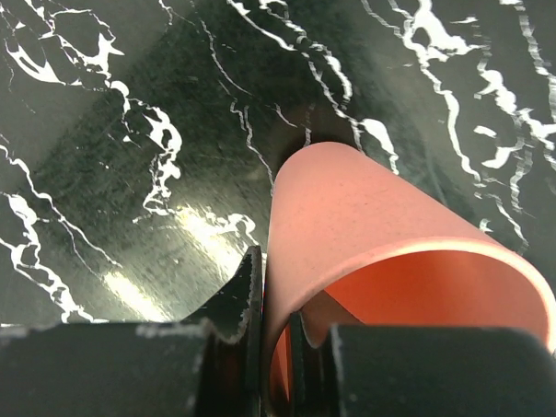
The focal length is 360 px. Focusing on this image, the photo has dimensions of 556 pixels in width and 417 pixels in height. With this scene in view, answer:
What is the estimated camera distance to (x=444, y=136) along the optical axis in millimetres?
215

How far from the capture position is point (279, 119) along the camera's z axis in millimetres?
209

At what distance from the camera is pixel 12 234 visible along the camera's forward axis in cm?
23.2

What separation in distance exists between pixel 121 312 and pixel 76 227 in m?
0.070

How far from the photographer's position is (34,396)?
3.0 cm

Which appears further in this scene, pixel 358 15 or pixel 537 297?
pixel 358 15

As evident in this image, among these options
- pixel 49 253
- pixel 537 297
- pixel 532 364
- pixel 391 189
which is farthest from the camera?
pixel 49 253

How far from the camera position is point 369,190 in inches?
4.66

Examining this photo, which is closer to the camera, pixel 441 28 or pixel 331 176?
pixel 331 176

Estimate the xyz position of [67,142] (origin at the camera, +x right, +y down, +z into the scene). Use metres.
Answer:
(-0.123, -0.039, 0.211)

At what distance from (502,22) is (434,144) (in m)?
0.071

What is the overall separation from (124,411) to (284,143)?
194 mm

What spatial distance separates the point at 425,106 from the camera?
0.208 m

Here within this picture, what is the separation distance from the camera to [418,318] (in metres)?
0.146

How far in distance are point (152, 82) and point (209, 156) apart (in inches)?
1.99

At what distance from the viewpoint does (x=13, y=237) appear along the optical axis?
0.233 metres

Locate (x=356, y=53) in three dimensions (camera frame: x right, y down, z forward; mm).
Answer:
(43, -84, 196)

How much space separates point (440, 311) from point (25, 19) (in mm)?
243

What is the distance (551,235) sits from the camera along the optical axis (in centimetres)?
24.2

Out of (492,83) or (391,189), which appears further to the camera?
(492,83)

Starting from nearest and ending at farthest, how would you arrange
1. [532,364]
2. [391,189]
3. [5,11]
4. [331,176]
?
[532,364] < [391,189] < [331,176] < [5,11]

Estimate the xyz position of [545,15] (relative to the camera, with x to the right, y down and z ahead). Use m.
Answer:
(0.143, -0.103, 0.191)
